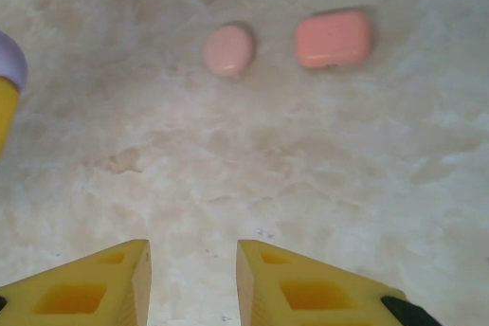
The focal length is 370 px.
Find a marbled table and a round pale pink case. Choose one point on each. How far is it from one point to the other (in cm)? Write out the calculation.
Marbled table: pixel (172, 151), depth ≈ 36.9 cm
Round pale pink case: pixel (227, 49), depth ≈ 34.5 cm
Difference across the image ≈ 10.9 cm
Depth difference = 36.9 − 34.5 = 2.4 cm
Total distance = √(difference across the image² + depth difference²) = √(10.9² + 2.4²) = 11.2 cm
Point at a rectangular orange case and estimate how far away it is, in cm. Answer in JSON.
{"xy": [334, 37], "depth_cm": 30.3}
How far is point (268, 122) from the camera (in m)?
0.333
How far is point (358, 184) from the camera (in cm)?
28.9
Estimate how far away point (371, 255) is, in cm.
27.4
